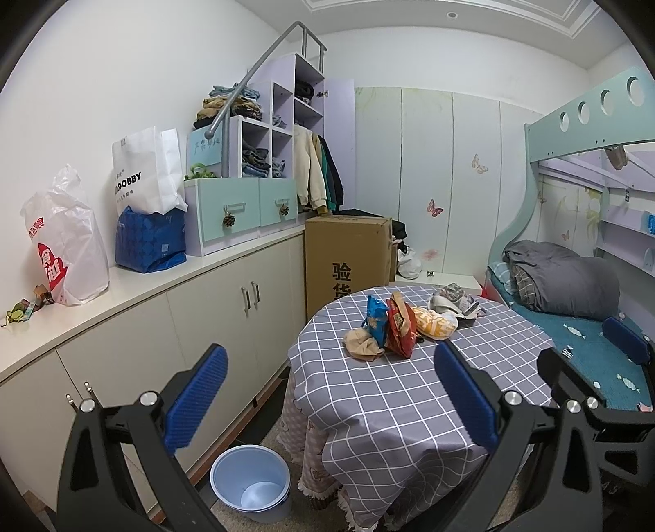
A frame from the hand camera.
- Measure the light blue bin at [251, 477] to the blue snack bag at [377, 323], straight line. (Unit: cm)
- Best guess: 79.8 cm.
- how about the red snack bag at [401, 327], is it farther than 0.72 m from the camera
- No.
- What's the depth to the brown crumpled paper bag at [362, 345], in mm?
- The camera is 436 mm from the brown crumpled paper bag at [362, 345].
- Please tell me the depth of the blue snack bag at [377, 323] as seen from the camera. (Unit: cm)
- I'd estimate 44.3 cm.
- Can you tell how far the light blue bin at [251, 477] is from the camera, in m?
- That's 0.674 m.
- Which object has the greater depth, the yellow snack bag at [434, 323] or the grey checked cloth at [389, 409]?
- The more distant is the yellow snack bag.
